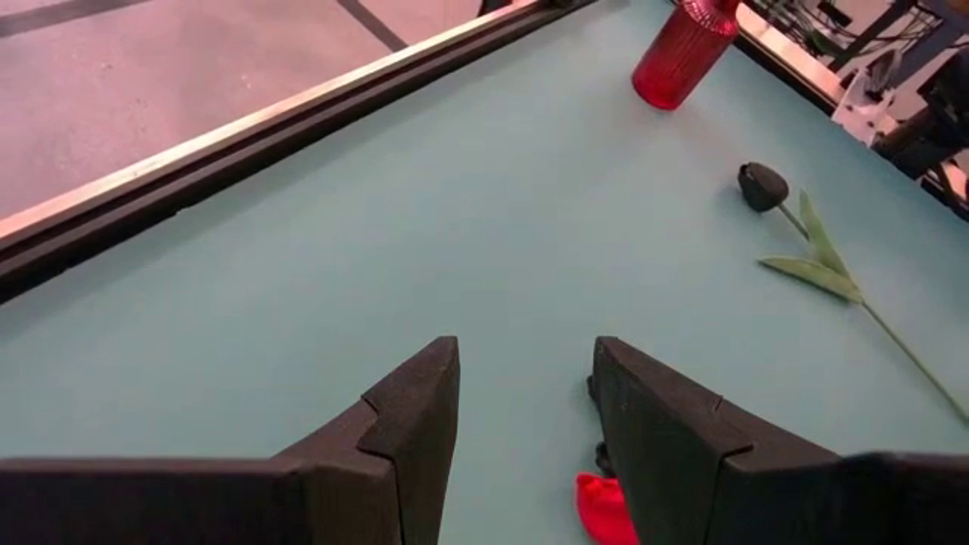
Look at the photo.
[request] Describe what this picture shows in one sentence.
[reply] A dark two-fingered gripper is held over a blue-green tabletop with a red glass vase, an artificial-looking dark flower on a green stem, and a partly hidden red and black object.
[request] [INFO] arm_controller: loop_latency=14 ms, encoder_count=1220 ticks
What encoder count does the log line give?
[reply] 1220 ticks
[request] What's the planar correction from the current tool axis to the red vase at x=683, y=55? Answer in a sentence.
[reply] Translate 16.6 centimetres to the right and 9.3 centimetres up.
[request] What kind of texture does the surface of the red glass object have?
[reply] It has ridges running along its length.
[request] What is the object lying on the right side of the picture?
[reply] A dark tulip-like flower with a green stem
